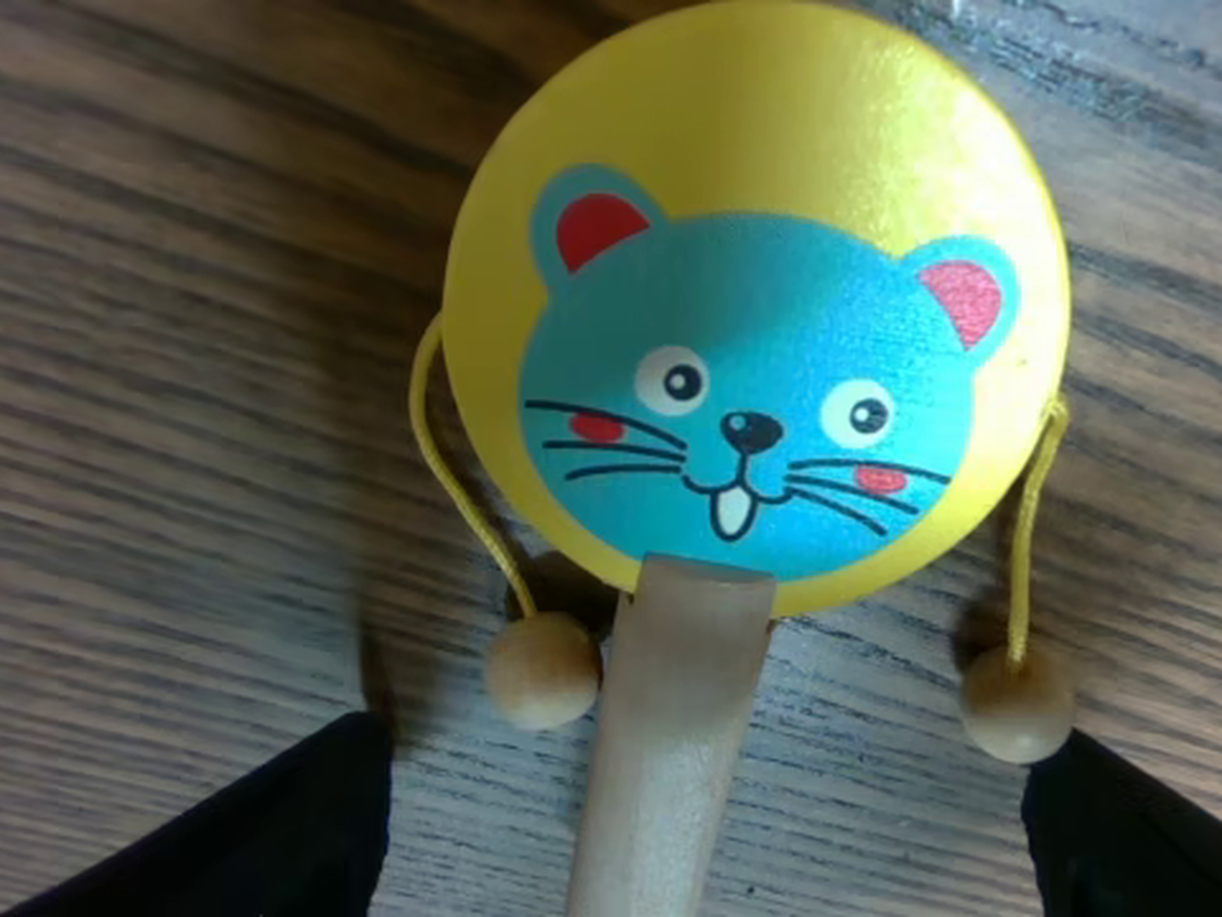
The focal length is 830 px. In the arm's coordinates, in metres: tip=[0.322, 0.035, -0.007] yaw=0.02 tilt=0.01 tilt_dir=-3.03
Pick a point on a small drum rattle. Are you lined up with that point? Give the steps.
Small drum rattle: pixel (747, 332)
Spot straight below the gripper: (703, 754)
Offset right in the image ≈ 0.003 m
Offset up in the image ≈ 0.054 m
Image right, in the arm's axes = (cos(yaw), sin(yaw)) = (cos(0.02), sin(0.02)) = (1.000, 0.020)
Image up, in the arm's axes = (-sin(yaw), cos(yaw)) = (-0.020, 1.000)
Move = offset right × image right + offset up × image up = 0.003 × (1.000, 0.020) + 0.054 × (-0.020, 1.000) = (0.002, 0.054) m
New position = tip + move = (0.322, 0.035) + (0.002, 0.054) = (0.324, 0.089) m
Distance to move = √(0.002² + 0.054²) = 0.054 m
Lined up (within 0.02 m)? 0.054 ≥ 0.02, so no
